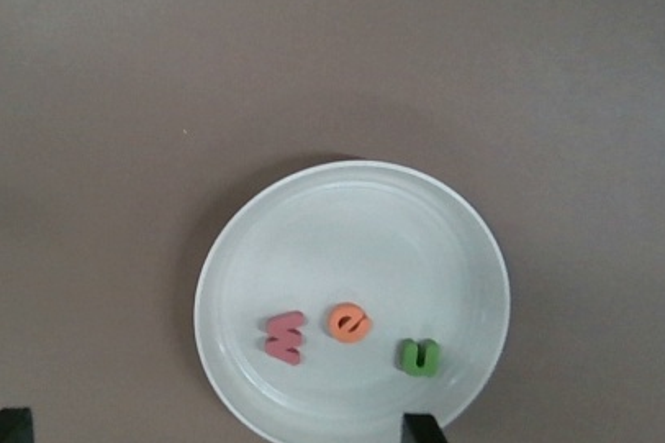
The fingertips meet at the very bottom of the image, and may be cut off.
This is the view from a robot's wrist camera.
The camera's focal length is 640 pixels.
From the fingertips, how far forward (along the gripper axis) is the beige plate located at <367, 225> (metres)? Use a full sentence. Answer: Ignoring sideways offset, the beige plate located at <367, 225> is ahead of the fingertips along the approach axis by 0.241 m.
I'm trying to aim at the beige plate located at <367, 225> — tell me the sideways and up/down shift. [metres] Use a full sentence. Answer: The in-plane displacement between the gripper axis and the beige plate located at <367, 225> amounts to 0.078 m right and 0.013 m up.
